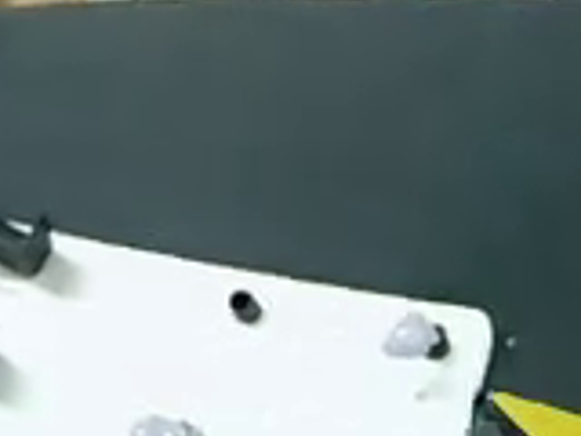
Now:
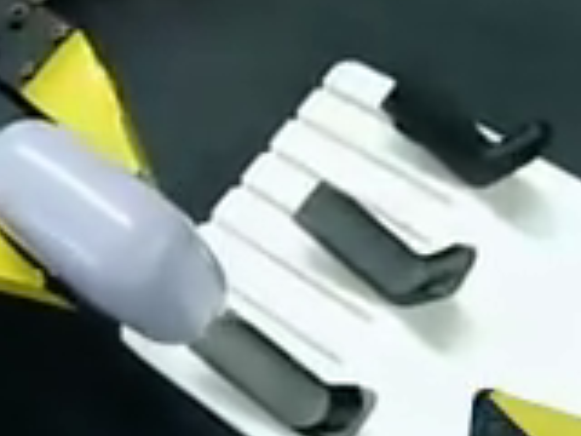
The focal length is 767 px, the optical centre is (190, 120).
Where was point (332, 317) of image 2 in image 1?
out of view
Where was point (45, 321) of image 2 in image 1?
out of view
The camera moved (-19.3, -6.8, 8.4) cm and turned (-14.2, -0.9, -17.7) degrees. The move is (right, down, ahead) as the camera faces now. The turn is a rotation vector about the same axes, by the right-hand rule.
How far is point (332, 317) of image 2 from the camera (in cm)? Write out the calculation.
In image 1: out of view, so can't triangulate
Estimated depth ≈ 27.8 cm
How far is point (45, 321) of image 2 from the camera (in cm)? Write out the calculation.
In image 1: out of view, so can't triangulate
Estimated depth ≈ 30.6 cm
